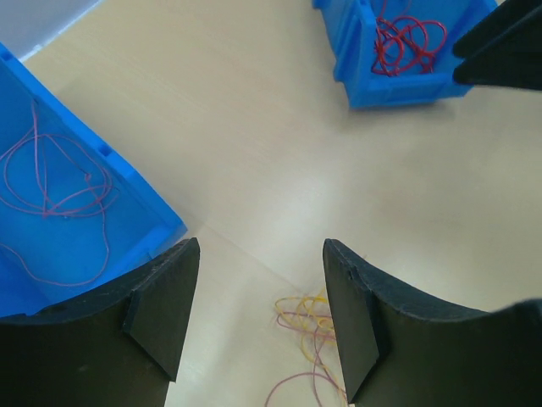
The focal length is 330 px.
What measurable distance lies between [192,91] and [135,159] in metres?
0.115

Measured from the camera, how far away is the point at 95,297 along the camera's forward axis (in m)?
0.083

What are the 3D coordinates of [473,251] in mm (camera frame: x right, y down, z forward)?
(224, 48, 367)

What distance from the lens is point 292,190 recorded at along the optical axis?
0.379 metres

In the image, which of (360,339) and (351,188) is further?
(351,188)

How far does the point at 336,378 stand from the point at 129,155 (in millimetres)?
325

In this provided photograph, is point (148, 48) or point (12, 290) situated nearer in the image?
point (12, 290)

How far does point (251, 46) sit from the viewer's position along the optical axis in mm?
452

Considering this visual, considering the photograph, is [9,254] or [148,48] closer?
[9,254]

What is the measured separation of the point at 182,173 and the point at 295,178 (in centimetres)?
12.9

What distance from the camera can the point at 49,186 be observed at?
358 mm

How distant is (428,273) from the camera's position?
354 millimetres

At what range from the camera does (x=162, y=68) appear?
1.407 feet

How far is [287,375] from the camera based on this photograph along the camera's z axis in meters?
0.311

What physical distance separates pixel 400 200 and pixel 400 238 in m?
0.046

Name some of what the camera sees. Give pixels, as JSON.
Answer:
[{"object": "red cable", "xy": [409, 41]}, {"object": "pink cable", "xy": [53, 188]}]

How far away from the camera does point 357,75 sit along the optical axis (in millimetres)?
361

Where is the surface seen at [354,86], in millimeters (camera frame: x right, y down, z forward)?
(94, -141, 382)
